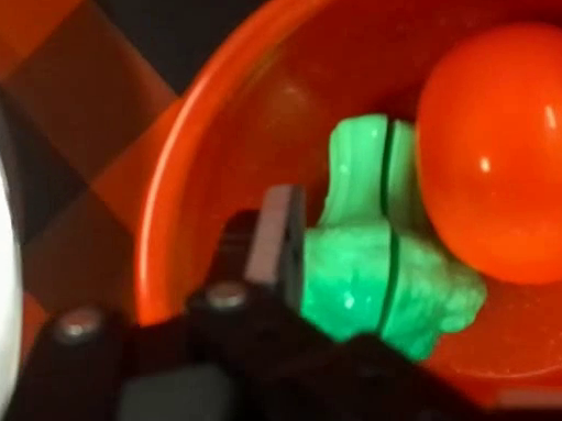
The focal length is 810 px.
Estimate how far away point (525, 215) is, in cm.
17.3
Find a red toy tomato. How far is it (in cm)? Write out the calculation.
Location: (513, 123)
Endpoints: (504, 27), (524, 282)
Apparent size = √((524 - 504)² + (282 - 27)²) = 256 px
Physical size ≈ 5.8 cm
Depth = focal length × physical size / apparent size = 810 × 5.8 / 256 = 18.4 cm
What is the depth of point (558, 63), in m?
0.174
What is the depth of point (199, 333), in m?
0.110
